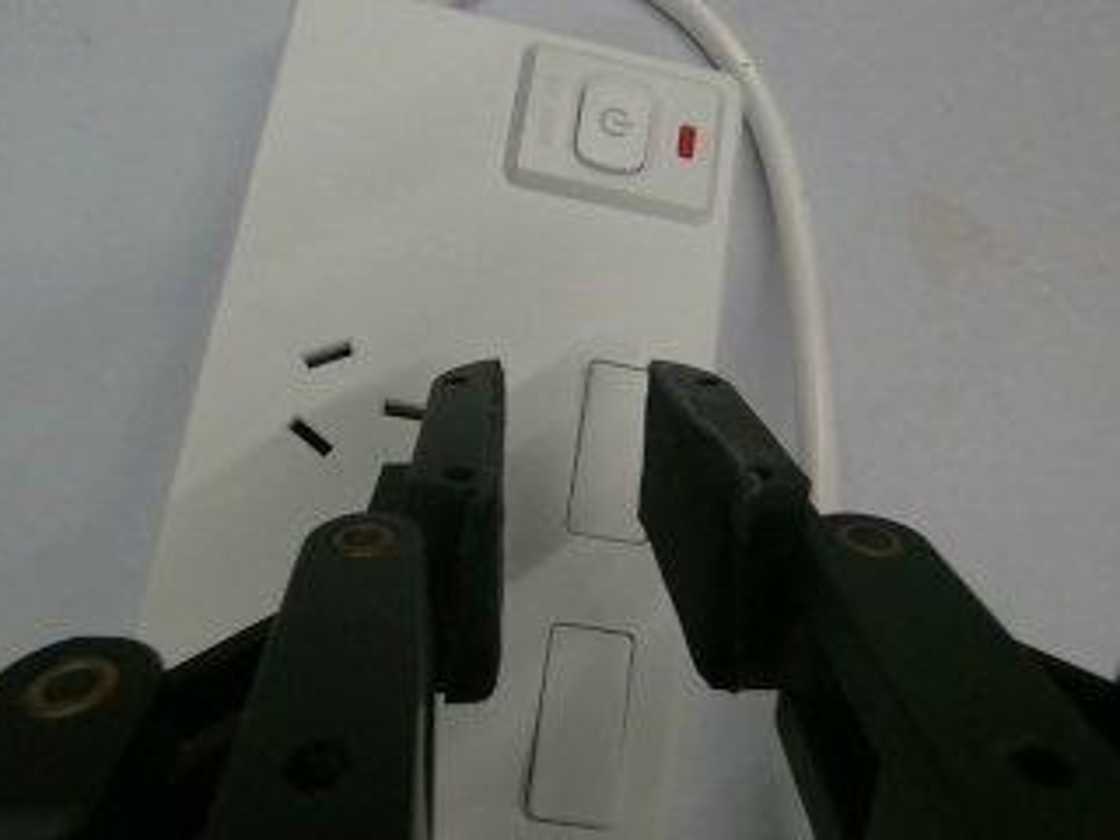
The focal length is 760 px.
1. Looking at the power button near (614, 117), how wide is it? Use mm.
I'd estimate 14 millimetres.
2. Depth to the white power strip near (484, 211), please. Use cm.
Estimated at 13.4 centimetres.
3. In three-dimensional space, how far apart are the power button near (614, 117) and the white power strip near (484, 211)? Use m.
I'd say 0.030 metres.
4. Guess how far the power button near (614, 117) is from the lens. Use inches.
Maybe 5.5 inches.
